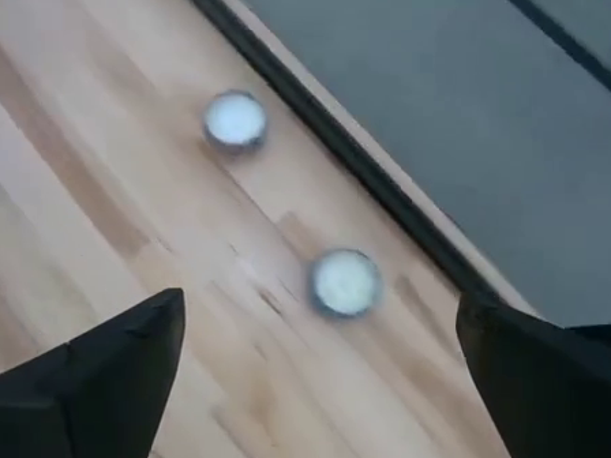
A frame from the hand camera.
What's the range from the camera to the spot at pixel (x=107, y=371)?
67 mm
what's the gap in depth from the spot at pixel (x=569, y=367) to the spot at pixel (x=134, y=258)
326 mm
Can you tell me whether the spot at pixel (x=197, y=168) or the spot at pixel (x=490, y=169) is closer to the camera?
the spot at pixel (x=197, y=168)
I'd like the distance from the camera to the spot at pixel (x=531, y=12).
1716 mm
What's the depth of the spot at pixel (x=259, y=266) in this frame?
415 mm
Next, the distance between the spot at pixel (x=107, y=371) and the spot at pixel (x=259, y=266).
348 mm
